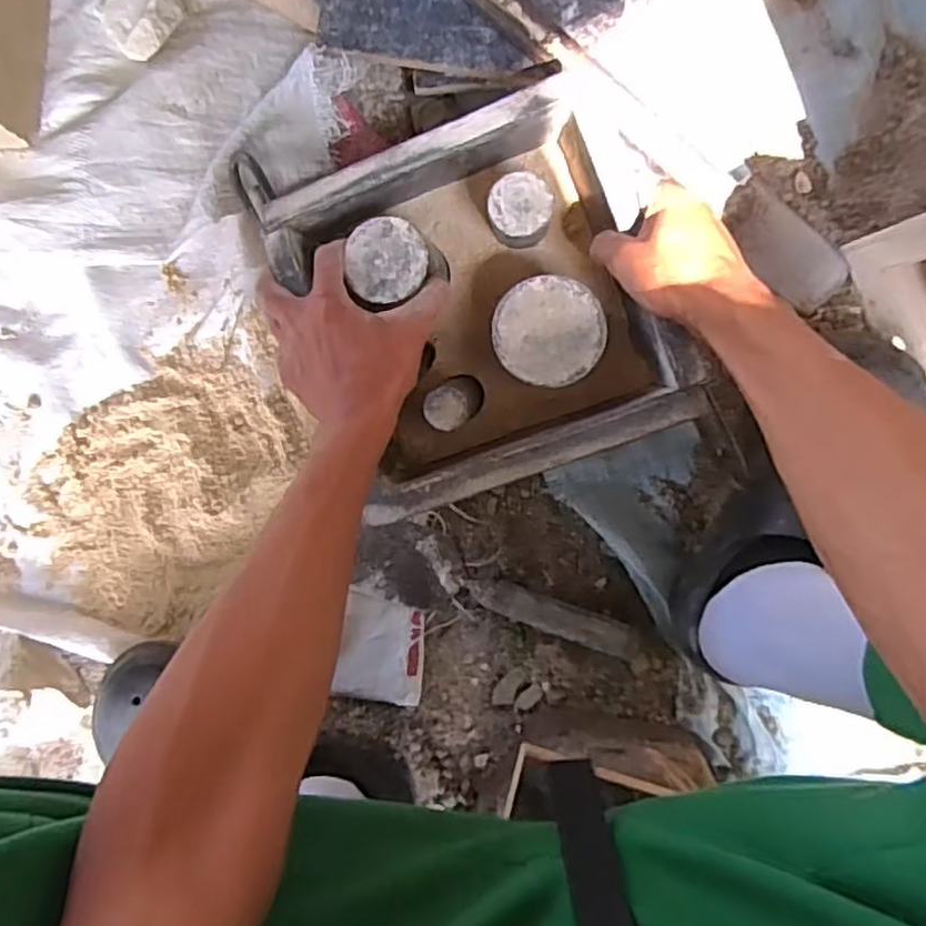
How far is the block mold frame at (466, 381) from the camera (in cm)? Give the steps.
Edge pixels: (417, 133), (551, 470)
True size ≈ 26.0 cm
Apparent size = sqrt((551 - 417)^2 + (470 - 133)^2) = 363 px
Focal length ≈ 730 px
Distance from the camera = focal length * true size / apparent size = 730 * 26.0 / 363 = 52.3 cm
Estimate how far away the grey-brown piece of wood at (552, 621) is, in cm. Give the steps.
Edge pixels: (466, 586), (641, 648)
True size ≈ 15.2 cm
Apparent size = sqrt((641 - 466)^2 + (648 - 586)^2) = 186 px
Distance from the camera = focal length * true size / apparent size = 730 * 15.2 / 186 = 59.7 cm
